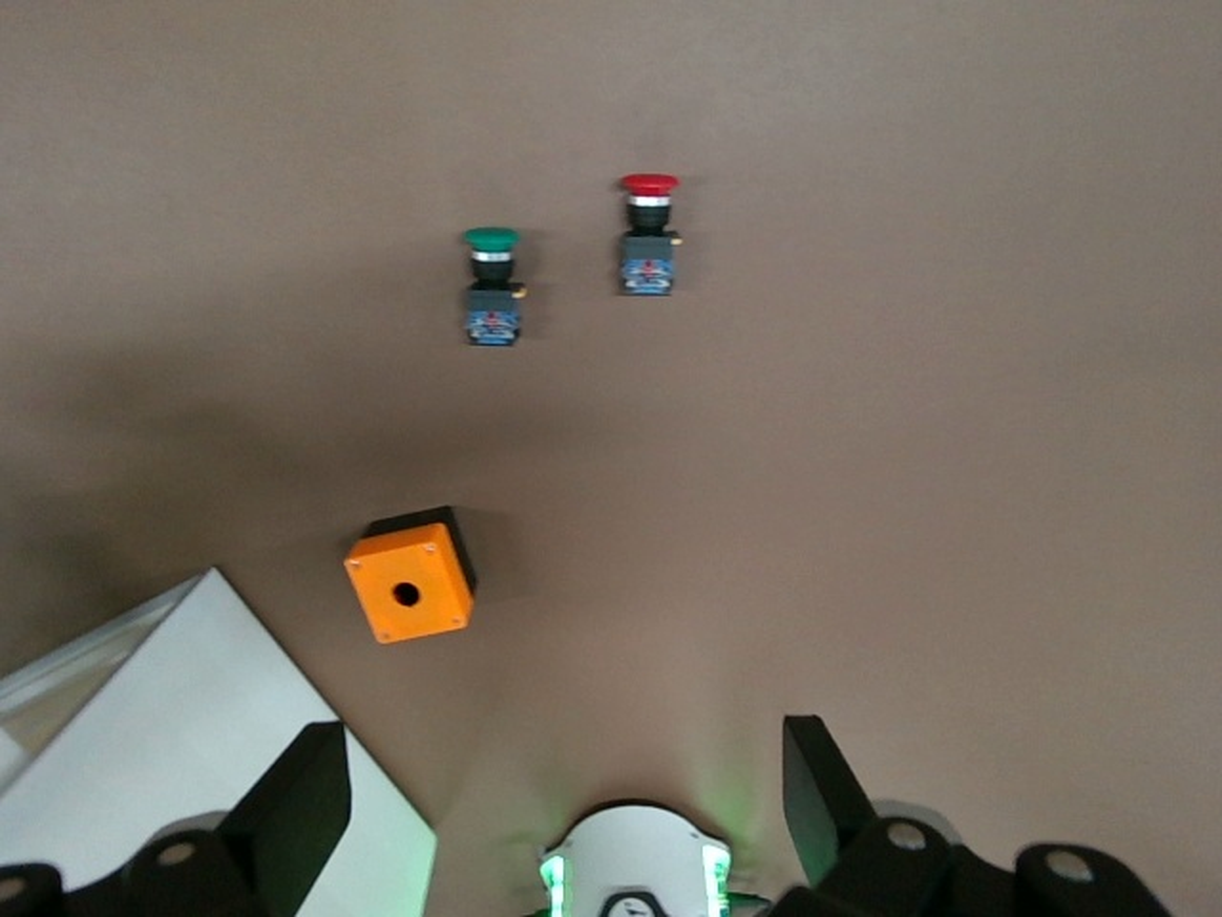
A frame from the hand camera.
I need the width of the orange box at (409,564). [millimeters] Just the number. 91
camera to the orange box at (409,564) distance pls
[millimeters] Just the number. 554
